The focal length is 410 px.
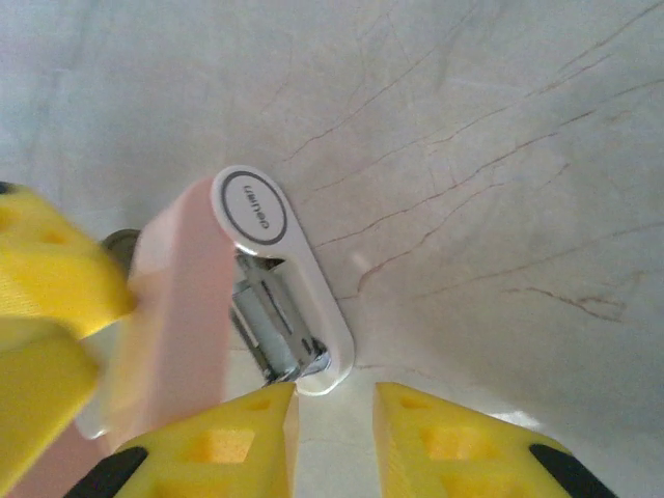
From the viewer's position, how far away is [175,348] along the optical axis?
0.266 feet

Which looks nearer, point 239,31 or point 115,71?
point 239,31

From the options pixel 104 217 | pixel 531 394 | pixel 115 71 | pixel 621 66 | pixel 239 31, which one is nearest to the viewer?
pixel 621 66

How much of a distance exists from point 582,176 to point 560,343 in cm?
3.5

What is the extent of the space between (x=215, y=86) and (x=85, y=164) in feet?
0.285

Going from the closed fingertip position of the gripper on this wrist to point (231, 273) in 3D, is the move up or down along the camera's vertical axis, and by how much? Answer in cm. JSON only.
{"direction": "up", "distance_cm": 3.0}

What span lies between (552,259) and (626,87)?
0.033 metres

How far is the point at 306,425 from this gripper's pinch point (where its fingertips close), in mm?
47

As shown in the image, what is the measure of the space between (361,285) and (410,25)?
6.3 cm

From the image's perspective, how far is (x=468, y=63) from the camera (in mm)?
83

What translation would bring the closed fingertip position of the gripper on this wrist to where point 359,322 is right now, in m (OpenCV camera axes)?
(0.007, -0.015, 0.020)

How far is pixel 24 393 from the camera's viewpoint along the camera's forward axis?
0.205 feet

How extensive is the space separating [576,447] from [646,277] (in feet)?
0.133

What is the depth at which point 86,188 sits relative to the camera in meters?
0.177

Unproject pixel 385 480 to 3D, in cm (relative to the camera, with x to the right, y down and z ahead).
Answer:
(1.1, 4.4, 7.8)

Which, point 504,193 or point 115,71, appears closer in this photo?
point 504,193

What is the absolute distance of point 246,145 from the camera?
121 mm

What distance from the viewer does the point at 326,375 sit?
0.111 metres

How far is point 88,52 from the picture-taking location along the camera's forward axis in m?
0.154

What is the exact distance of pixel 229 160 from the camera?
0.126 meters

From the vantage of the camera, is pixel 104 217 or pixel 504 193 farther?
pixel 104 217

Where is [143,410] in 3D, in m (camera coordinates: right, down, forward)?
(-0.034, 0.030, 0.075)

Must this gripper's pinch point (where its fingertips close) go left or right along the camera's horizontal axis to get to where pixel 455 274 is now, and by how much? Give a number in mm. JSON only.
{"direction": "right", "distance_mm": 28}

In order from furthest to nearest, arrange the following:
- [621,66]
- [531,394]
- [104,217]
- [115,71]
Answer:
[104,217] → [115,71] → [531,394] → [621,66]

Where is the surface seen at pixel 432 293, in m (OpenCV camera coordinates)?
(0.025, 0.010, 0.099)

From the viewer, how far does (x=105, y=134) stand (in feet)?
0.525
